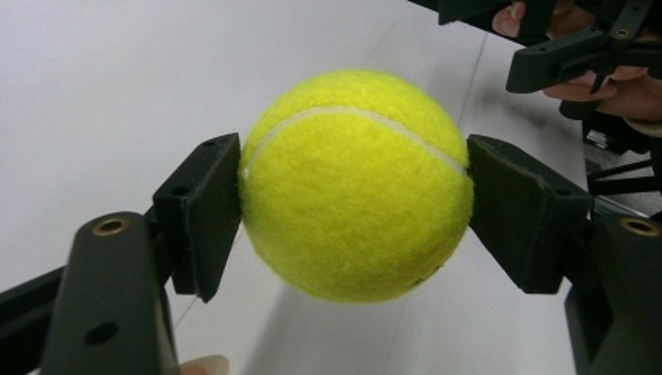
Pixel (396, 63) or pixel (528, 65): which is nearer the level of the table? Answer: Pixel (396, 63).
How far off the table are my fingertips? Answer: About 8.4cm.
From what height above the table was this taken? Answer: About 16.5cm.
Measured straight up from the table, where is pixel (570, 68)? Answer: About 9.3cm.
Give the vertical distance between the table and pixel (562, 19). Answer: About 8.5cm.
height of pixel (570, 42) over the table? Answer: About 10.3cm.
